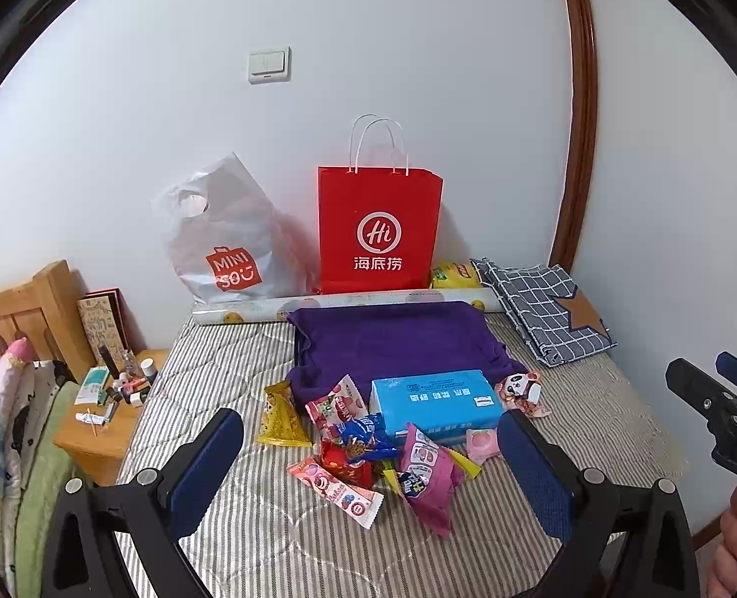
Estimate how far the yellow packet at [280, 416] lies from pixel [508, 482] in the physical scene. I need it in inches. Return JSON.
Answer:
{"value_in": 11.3}
Taking depth into account, what's the distance between the magenta packet at [429, 478] and the red paper bag at [379, 232] in inches? Return JSON.
Answer:
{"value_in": 17.5}
How much distance separates the camera from the white MINISO bag at [225, 247] in inches? Return JSON.
Answer:
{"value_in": 19.5}
Estimate the distance between the camera and the magenta packet at [429, 478]. I need it in inches. Return JSON.
Answer:
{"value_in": 9.6}
